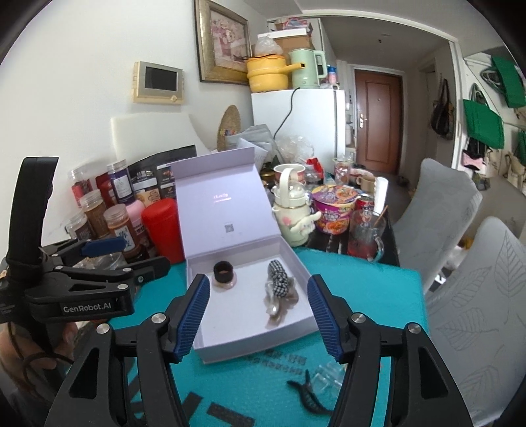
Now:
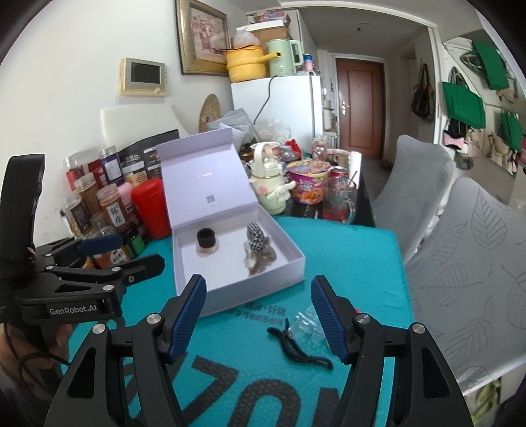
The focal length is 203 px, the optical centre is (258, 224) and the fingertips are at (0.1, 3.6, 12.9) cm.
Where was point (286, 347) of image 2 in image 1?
[305, 399]
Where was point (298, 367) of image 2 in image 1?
[315, 418]
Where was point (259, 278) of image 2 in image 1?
[280, 322]
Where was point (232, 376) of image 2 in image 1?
[248, 424]
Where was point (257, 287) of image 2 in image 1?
[278, 332]
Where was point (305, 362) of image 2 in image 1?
[323, 413]
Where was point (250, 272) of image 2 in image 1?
[270, 317]
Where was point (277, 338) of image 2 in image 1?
[296, 389]
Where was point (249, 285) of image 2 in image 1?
[269, 330]
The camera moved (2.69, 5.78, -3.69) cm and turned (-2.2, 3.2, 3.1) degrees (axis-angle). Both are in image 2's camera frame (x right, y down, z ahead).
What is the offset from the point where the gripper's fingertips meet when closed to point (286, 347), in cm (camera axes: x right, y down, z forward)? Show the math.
In image 1: (305, 399)
Lens distortion: too large to triangulate
Depth ~ 24.4 cm
Right of the camera ~ 3.9 cm
Down from the camera ~ 17.1 cm
From the fingertips = (right, down, depth) - fingertips = (3.9, 17.1, 24.4) - (0.1, 3.6, 12.9) = (3.8, 13.5, 11.5) cm
Is that point where the fingertips would close? no
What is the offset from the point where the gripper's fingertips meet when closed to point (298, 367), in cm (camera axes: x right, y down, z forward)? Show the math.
In image 1: (315, 418)
Lens distortion: too large to triangulate
Depth ~ 22.4 cm
Right of the camera ~ 5.5 cm
Down from the camera ~ 19.6 cm
From the fingertips = (right, down, depth) - fingertips = (5.5, 19.6, 22.4) - (0.1, 3.6, 12.9) = (5.4, 16.0, 9.5) cm
Is that point where the fingertips would close? no
